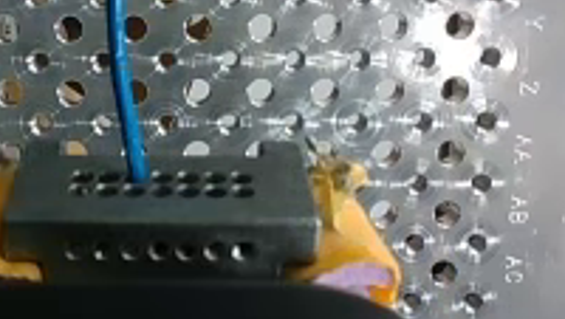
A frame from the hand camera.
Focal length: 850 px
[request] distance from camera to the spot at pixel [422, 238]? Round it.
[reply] The distance from the camera to the spot at pixel [422, 238] is 30 centimetres.
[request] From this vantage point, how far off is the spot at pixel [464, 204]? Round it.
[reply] From the viewpoint of this photo, the spot at pixel [464, 204] is 30 centimetres away.
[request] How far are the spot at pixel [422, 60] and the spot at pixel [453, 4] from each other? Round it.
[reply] Straight-line distance, the spot at pixel [422, 60] to the spot at pixel [453, 4]: 2 centimetres.
